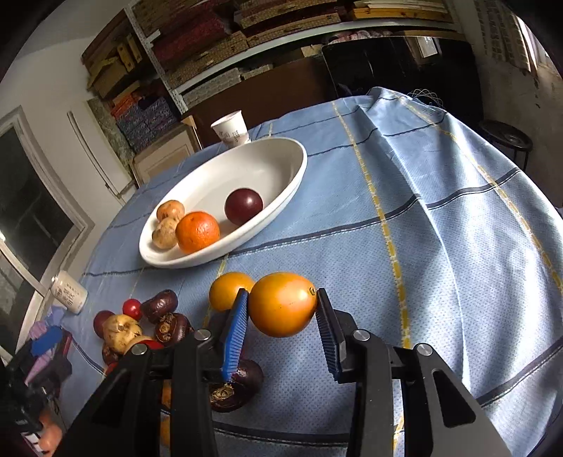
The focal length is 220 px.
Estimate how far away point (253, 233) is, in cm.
19.6
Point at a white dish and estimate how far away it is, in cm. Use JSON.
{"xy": [266, 165], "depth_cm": 31.6}
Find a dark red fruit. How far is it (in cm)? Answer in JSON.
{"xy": [243, 204], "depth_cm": 20.7}
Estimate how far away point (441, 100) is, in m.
0.774
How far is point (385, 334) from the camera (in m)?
0.112
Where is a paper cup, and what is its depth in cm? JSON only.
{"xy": [229, 127], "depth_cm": 39.7}
